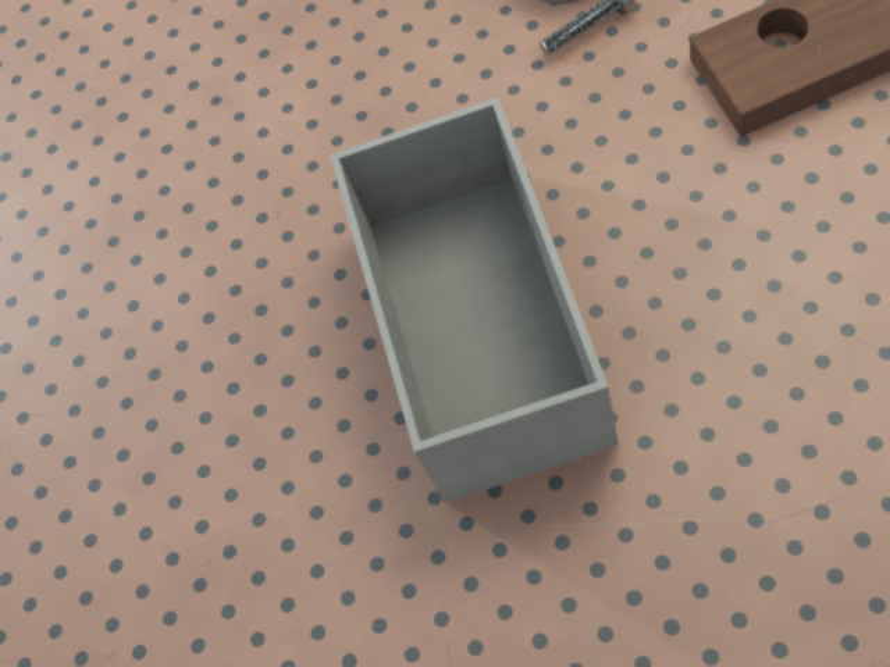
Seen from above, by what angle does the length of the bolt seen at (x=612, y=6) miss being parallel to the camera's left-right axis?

Approximately 33 deg

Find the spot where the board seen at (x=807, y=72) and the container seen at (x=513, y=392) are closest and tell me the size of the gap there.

Approximately 98 millimeters

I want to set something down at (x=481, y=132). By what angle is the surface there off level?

Approximately 90 deg

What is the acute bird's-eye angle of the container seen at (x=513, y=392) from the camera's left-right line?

Approximately 74 deg

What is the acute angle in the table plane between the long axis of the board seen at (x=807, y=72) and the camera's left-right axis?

Approximately 21 deg

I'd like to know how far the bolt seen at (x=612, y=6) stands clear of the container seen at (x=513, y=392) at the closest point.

Approximately 65 millimeters

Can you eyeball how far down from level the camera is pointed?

Approximately 61 deg

